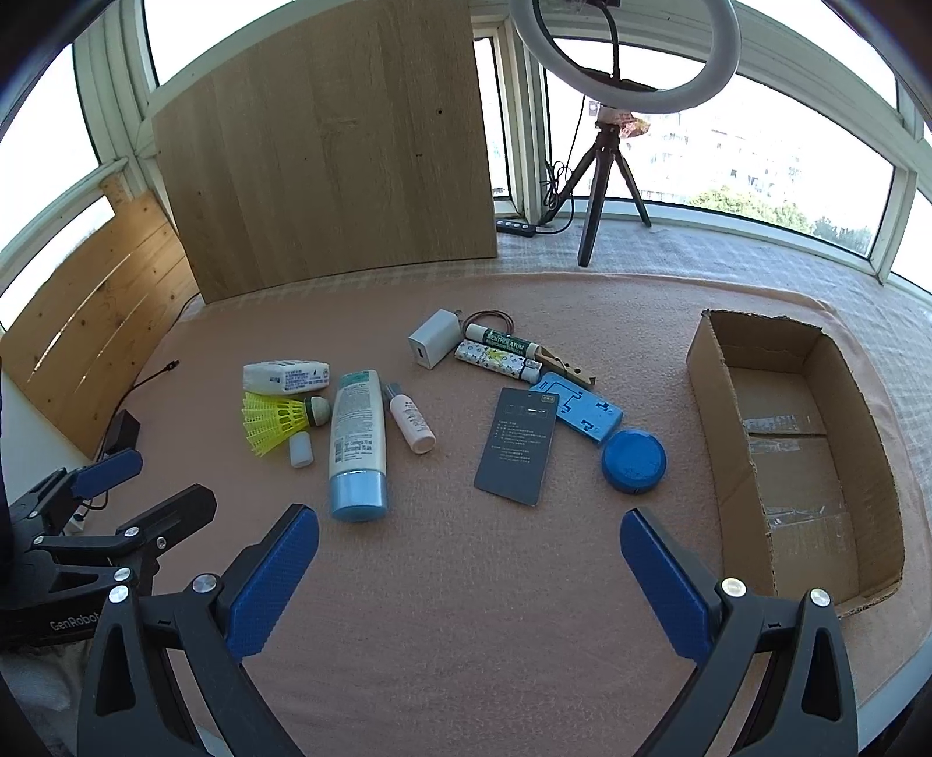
In this image, the depth of the blue cap @ (632, 456) is roughly 0.243 m.
The span of the dark card @ (512, 463) from edge to edge is 0.049 m.
A straight line from the dark card @ (512, 463) to the blue cap @ (632, 456) would be 0.091 m long.
